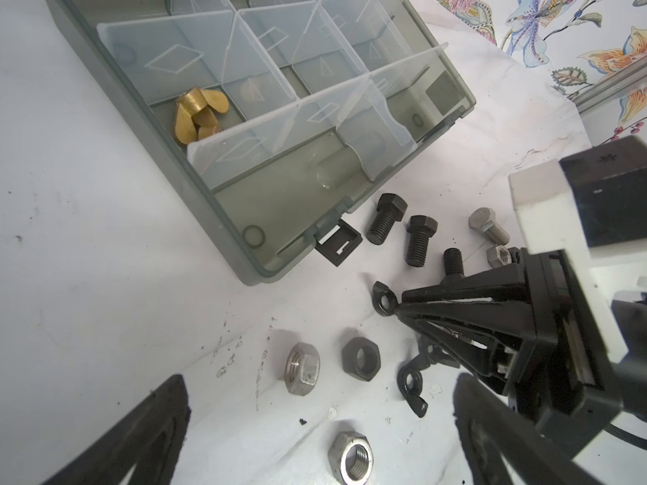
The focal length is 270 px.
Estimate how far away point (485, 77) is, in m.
0.448
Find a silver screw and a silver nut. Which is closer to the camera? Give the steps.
Silver screw: pixel (488, 226), depth ≈ 29.6 cm
Silver nut: pixel (351, 460), depth ≈ 16.5 cm
Comparison: 16.5 < 29.6
Closer: silver nut
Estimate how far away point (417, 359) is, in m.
0.211
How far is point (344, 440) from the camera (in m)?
0.166
